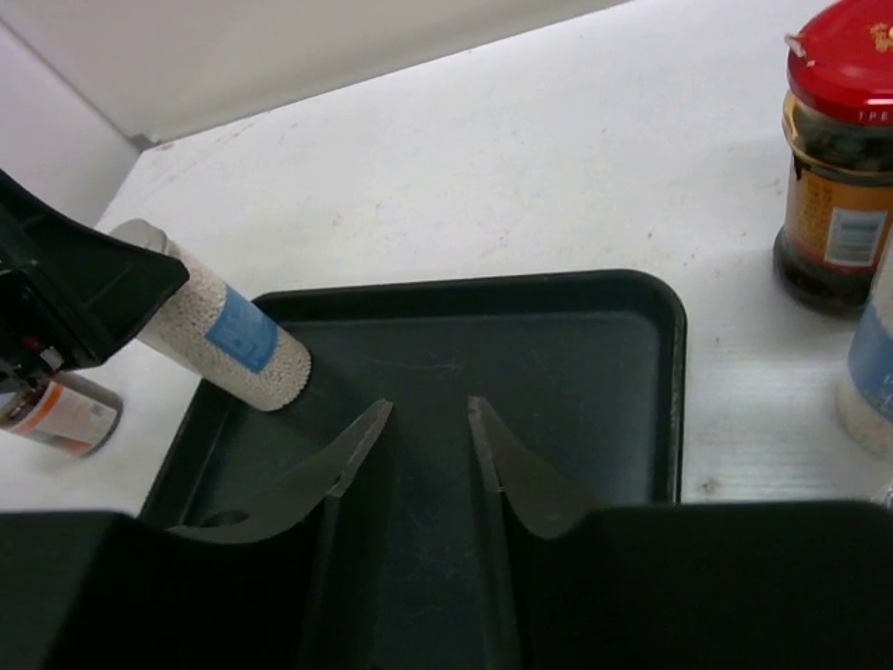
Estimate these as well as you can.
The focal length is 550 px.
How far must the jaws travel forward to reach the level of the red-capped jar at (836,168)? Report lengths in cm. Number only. 9.6
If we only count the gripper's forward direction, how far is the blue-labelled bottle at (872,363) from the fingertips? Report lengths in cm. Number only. 3.9
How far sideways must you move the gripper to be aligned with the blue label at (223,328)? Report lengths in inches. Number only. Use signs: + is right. -5.2
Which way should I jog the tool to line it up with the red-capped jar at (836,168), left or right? right
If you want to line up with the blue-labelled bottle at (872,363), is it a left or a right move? right
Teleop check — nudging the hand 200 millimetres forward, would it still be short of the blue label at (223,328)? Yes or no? No.
